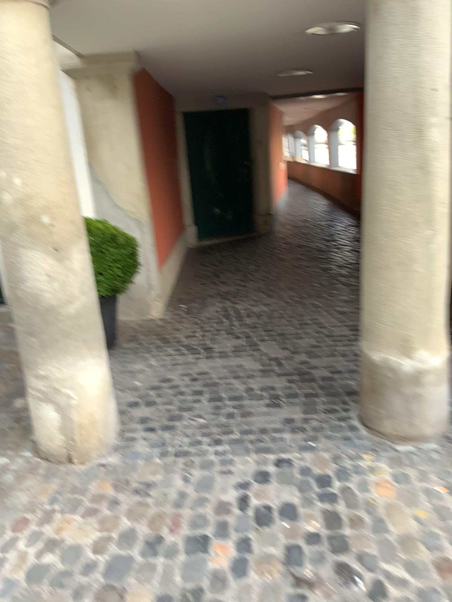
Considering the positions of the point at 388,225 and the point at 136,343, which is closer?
the point at 388,225

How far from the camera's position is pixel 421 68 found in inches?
78.8

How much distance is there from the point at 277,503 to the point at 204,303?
2.78 m

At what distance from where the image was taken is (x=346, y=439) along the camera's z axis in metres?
2.50

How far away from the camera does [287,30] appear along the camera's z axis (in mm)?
3518

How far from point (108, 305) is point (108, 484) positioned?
1595mm

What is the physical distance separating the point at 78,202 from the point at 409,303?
1.59 metres

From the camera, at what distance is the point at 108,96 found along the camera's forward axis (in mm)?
3977

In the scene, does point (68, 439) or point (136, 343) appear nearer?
point (68, 439)

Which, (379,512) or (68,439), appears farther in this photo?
(68,439)

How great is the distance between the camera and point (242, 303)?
4.66m

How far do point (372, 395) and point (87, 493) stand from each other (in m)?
1.42

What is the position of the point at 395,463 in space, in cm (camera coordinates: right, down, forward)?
(77, 75, 230)

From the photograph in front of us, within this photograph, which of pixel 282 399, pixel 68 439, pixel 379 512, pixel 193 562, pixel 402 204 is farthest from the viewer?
pixel 282 399

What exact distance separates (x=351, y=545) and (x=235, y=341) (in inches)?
82.2

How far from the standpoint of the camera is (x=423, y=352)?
7.68ft

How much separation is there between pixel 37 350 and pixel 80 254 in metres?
0.50

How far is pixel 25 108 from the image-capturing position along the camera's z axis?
6.80 feet

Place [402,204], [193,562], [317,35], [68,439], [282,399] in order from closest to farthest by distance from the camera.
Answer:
[193,562]
[402,204]
[68,439]
[282,399]
[317,35]

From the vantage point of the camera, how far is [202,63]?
4359 millimetres

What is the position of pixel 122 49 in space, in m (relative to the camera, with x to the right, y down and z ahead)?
(-0.74, -1.78, 3.57)

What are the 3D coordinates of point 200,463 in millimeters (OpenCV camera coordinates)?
(-129, 790, 2416)

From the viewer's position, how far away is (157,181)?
15.4 ft
